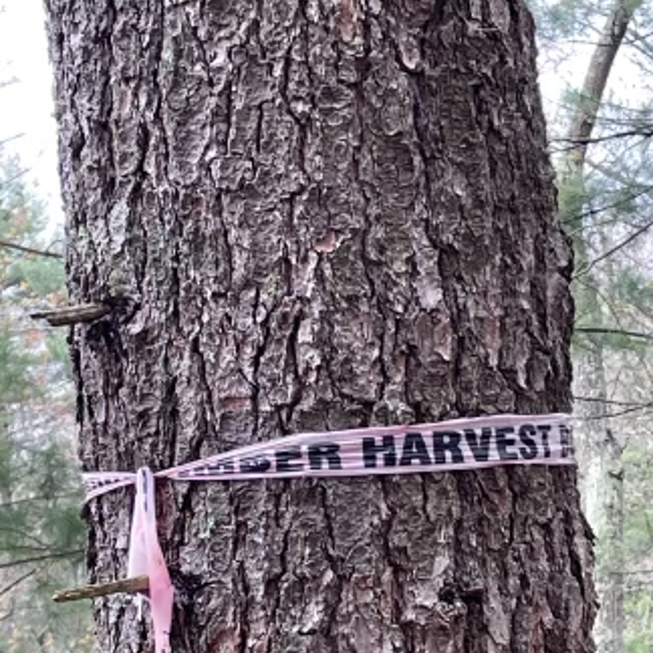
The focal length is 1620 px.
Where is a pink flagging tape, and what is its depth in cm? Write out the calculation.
Position in the image: (317, 462)
Edges: (152, 591), (563, 414)
Apparent size = sqrt((563 - 152)^2 + (591 - 414)^2) = 447 px
Physical size: about 31.0 cm
Distance from the camera = focal length * physical size / apparent size = 1620 * 31.0 / 447 = 112.3 cm
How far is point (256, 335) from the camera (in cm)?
111.6
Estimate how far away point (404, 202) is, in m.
1.120
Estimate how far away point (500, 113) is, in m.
1.140
